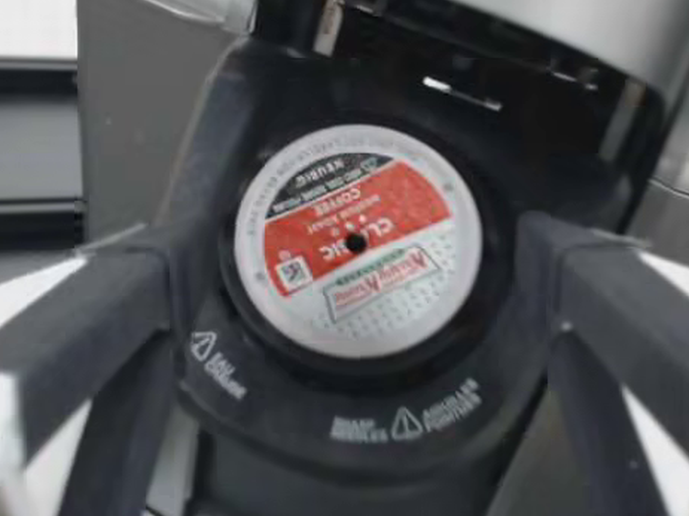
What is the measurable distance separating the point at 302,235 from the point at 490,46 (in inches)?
3.32

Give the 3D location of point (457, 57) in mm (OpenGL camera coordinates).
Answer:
(30, 53, -247)

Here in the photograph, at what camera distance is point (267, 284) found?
19.2 centimetres

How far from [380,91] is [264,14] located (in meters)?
0.051

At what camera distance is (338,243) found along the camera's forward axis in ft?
0.631

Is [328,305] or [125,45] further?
[125,45]

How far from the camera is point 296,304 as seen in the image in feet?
0.627

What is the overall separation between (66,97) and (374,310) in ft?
1.872

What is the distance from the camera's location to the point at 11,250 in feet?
1.873

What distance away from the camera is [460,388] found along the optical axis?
0.194 m

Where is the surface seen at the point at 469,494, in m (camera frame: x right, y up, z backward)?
(0.046, -0.086, -0.347)

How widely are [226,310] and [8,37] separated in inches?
24.52

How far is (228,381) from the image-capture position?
196 millimetres

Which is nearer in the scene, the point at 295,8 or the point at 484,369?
the point at 484,369

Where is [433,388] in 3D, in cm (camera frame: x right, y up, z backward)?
(1.8, -2.7, -19.5)

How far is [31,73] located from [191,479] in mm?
401

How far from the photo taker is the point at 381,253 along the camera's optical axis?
0.628ft

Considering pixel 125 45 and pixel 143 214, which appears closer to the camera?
pixel 125 45

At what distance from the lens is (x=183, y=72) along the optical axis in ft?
0.898

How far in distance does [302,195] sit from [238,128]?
2.3 cm

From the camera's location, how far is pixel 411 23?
0.806 feet

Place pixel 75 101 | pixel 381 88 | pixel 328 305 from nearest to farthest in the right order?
pixel 328 305, pixel 381 88, pixel 75 101

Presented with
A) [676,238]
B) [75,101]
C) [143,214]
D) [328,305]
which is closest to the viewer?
[328,305]
